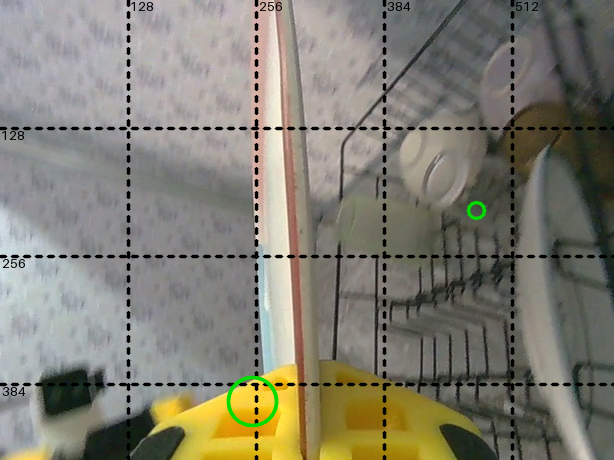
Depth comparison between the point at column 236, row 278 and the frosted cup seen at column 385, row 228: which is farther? the point at column 236, row 278
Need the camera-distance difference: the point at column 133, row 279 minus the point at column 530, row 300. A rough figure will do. about 65 centimeters
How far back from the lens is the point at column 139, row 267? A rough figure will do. about 84 centimeters
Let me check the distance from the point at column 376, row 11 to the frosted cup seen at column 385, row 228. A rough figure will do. about 28 centimeters
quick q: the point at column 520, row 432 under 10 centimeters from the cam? no
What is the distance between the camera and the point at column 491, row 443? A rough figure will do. about 37 centimeters
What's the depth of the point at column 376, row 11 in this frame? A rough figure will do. about 50 centimeters
